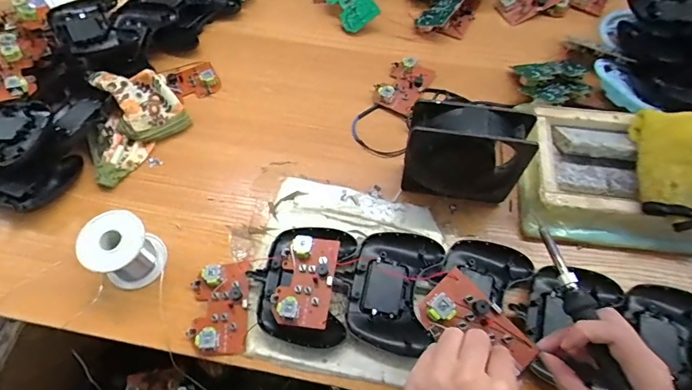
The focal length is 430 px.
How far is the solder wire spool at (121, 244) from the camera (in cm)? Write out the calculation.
Opposite edges: (84, 225), (162, 271)
True size ≈ 9.3 cm
Size in the image = √((162 − 84)² + (271 − 225)²) = 91 px
Distance = focal length × true size ÷ size in the image = 430 × 9.3 ÷ 91 = 43.9 cm
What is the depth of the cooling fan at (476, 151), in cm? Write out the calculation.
Opposite edges: (408, 129), (538, 147)
True size ≈ 14.1 cm
Size in the image = √((538 − 408)² + (147 − 129)²) = 131 px
Distance = focal length × true size ÷ size in the image = 430 × 14.1 ÷ 131 = 46.3 cm
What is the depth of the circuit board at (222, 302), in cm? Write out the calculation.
Opposite edges: (219, 265), (215, 355)
True size ≈ 9.3 cm
Size in the image = √((219 − 215)² + (355 − 265)²) = 90 px
Distance = focal length × true size ÷ size in the image = 430 × 9.3 ÷ 90 = 44.4 cm
